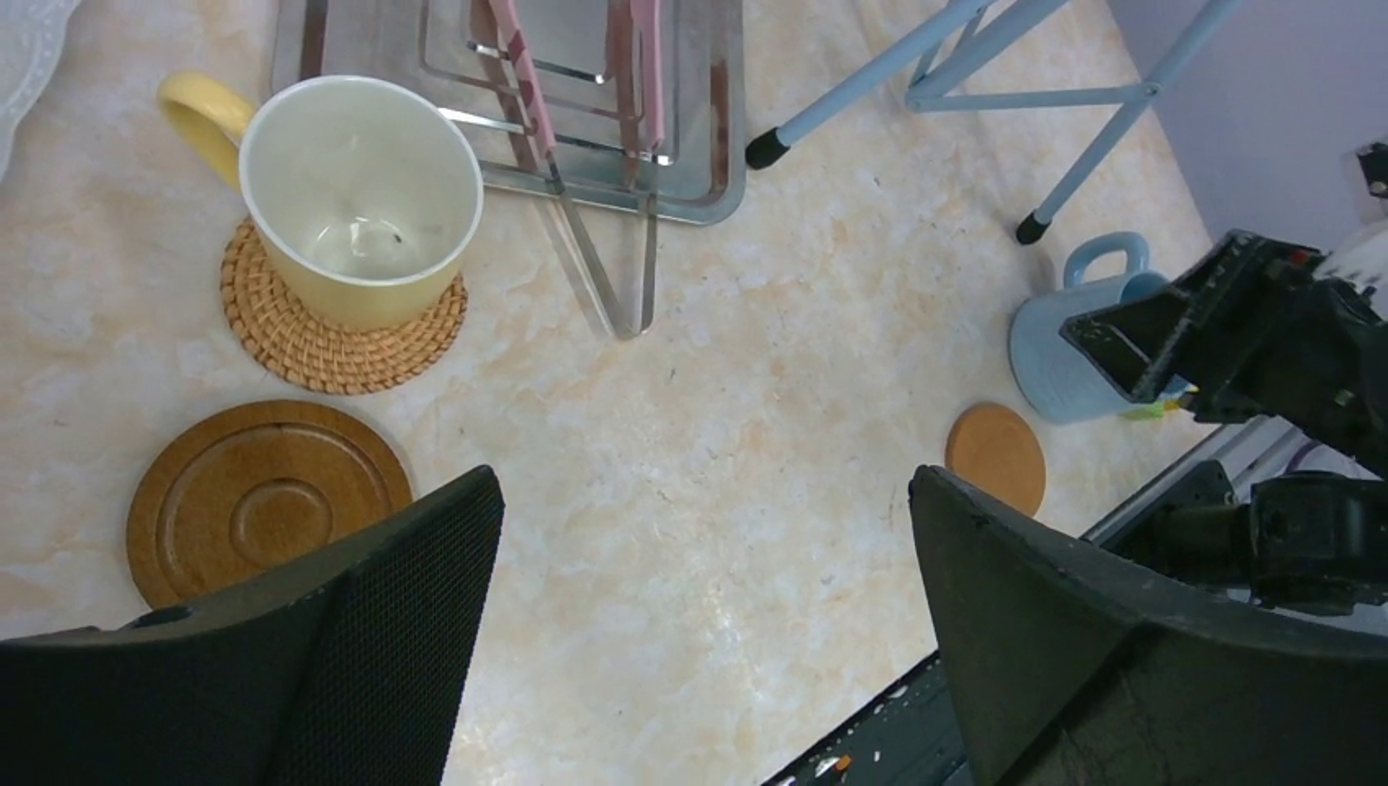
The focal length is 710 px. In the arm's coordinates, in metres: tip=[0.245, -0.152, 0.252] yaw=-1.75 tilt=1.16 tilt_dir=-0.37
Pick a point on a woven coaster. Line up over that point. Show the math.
Woven coaster: pixel (357, 362)
Where the gripper would land: (516, 537)
Offset right in the picture ≈ -0.083 m
Offset up in the picture ≈ 0.080 m
Picture right, in the arm's axes = (cos(yaw), sin(yaw)) = (cos(-1.75), sin(-1.75)) = (-0.178, -0.984)
Picture up, in the arm's axes = (-sin(yaw), cos(yaw)) = (0.984, -0.178)
Move = offset right × picture right + offset up × picture up = -0.083 × (-0.178, -0.984) + 0.080 × (0.984, -0.178) = (0.093, 0.067) m
Goal = tip + move = (0.245, -0.152) + (0.093, 0.067) = (0.338, -0.085) m
Length of the move = √(0.093² + 0.067²) = 0.115 m
Lined up to begin with (within 0.02 m)? 0.115 ≥ 0.02, so no
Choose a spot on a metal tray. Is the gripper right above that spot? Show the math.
Metal tray: pixel (704, 99)
Where the gripper would land: (516, 537)
Offset right in the picture ≈ 0.097 m
Offset up in the picture ≈ 0.281 m
Picture right, in the arm's axes = (cos(yaw), sin(yaw)) = (cos(-1.75), sin(-1.75)) = (-0.178, -0.984)
Picture up, in the arm's axes = (-sin(yaw), cos(yaw)) = (0.984, -0.178)
Move = offset right × picture right + offset up × picture up = 0.097 × (-0.178, -0.984) + 0.281 × (0.984, -0.178) = (0.259, -0.145) m
Goal = tip + move = (0.245, -0.152) + (0.259, -0.145) = (0.504, -0.297) m
Length of the move = √(0.259² + (-0.145)²) = 0.297 m
Lined up (within 0.02 m)? 0.297 ≥ 0.02, so no
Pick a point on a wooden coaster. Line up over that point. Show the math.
Wooden coaster: pixel (270, 500)
Where the gripper would land: (516, 537)
Offset right in the picture ≈ -0.110 m
Offset up in the picture ≈ 0.013 m
Picture right, in the arm's axes = (cos(yaw), sin(yaw)) = (cos(-1.75), sin(-1.75)) = (-0.178, -0.984)
Picture up, in the arm's axes = (-sin(yaw), cos(yaw)) = (0.984, -0.178)
Move = offset right × picture right + offset up × picture up = -0.110 × (-0.178, -0.984) + 0.013 × (0.984, -0.178) = (0.032, 0.106) m
Goal = tip + move = (0.245, -0.152) + (0.032, 0.106) = (0.277, -0.046) m
Length of the move = √(0.032² + 0.106²) = 0.111 m
Lined up to begin with (within 0.02 m)? 0.111 ≥ 0.02, so no
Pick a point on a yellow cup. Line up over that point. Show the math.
Yellow cup: pixel (360, 197)
Where the gripper would land: (516, 537)
Offset right in the picture ≈ -0.090 m
Offset up in the picture ≈ 0.154 m
Picture right, in the arm's axes = (cos(yaw), sin(yaw)) = (cos(-1.75), sin(-1.75)) = (-0.178, -0.984)
Picture up, in the arm's axes = (-sin(yaw), cos(yaw)) = (0.984, -0.178)
Move = offset right × picture right + offset up × picture up = -0.090 × (-0.178, -0.984) + 0.154 × (0.984, -0.178) = (0.168, 0.061) m
Goal = tip + move = (0.245, -0.152) + (0.168, 0.061) = (0.413, -0.091) m
Length of the move = √(0.168² + 0.061²) = 0.179 m
Lined up to begin with (within 0.02 m)? 0.179 ≥ 0.02, so no
